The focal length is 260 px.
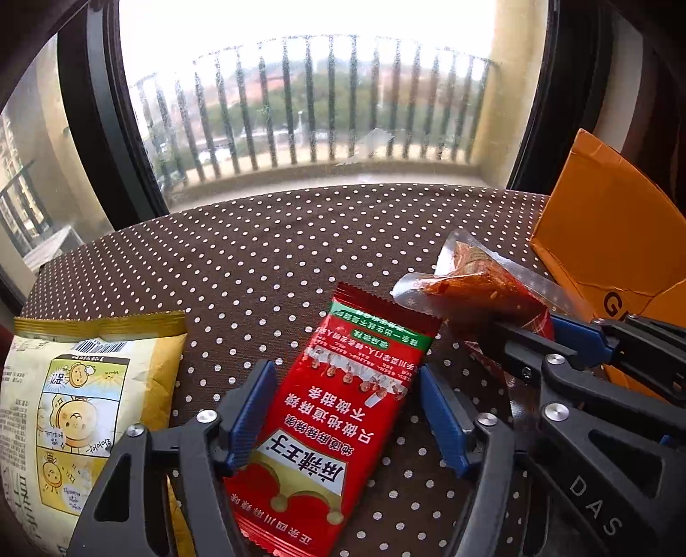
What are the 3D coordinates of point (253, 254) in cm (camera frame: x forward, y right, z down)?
(18.7, -7.1, -3.1)

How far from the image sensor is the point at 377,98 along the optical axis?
13.10 inches

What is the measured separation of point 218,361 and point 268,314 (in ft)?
0.139

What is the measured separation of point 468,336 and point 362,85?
39.4cm

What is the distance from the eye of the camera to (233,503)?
0.081m

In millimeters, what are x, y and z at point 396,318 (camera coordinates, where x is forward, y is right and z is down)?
(123, 23, 10)

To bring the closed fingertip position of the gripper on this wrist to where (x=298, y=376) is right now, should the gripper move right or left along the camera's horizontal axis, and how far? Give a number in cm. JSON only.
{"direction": "left", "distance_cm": 2.2}

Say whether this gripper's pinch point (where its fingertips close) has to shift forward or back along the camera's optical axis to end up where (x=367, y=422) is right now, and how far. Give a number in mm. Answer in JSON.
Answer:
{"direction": "back", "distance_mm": 27}

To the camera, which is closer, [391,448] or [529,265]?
[391,448]

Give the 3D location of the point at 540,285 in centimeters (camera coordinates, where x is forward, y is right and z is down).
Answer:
(16.9, 15.1, -0.9)

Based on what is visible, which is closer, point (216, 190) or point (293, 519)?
point (293, 519)

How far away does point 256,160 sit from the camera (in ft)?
1.258

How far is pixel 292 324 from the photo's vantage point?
15.3 centimetres

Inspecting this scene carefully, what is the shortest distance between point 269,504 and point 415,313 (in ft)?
0.358

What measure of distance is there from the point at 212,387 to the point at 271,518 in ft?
0.251

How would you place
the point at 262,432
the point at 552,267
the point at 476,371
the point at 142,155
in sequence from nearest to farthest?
the point at 262,432
the point at 476,371
the point at 552,267
the point at 142,155

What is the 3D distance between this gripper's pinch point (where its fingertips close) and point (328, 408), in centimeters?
2.8

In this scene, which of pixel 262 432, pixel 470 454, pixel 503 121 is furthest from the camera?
pixel 503 121

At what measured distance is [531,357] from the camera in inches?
3.41

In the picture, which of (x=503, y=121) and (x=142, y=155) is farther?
(x=503, y=121)

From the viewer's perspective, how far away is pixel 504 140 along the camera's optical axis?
385 millimetres

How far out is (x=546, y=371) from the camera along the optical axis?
0.070 meters

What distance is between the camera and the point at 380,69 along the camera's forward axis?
11.44 inches

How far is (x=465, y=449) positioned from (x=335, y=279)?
0.130 meters

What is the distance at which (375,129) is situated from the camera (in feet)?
1.239

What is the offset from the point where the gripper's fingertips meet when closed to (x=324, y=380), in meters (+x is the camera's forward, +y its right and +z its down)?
(-0.017, -0.010, 0.002)

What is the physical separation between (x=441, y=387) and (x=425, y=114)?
444mm
